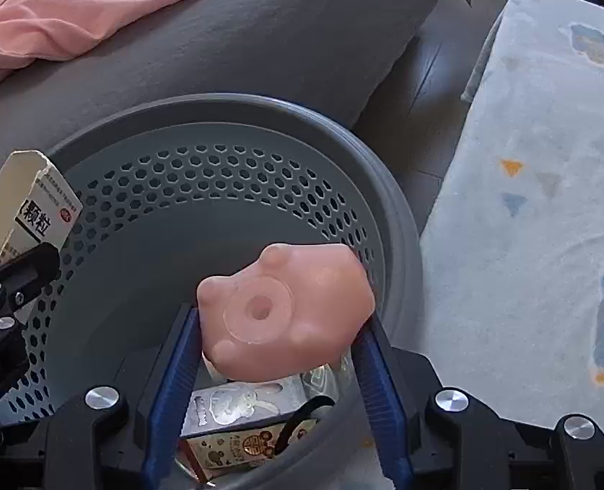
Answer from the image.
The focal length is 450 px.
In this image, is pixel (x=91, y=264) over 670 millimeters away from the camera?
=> no
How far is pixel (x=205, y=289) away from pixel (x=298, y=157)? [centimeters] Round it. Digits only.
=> 18
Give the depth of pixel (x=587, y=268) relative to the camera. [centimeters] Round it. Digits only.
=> 20
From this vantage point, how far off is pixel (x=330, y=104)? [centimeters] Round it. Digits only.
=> 56
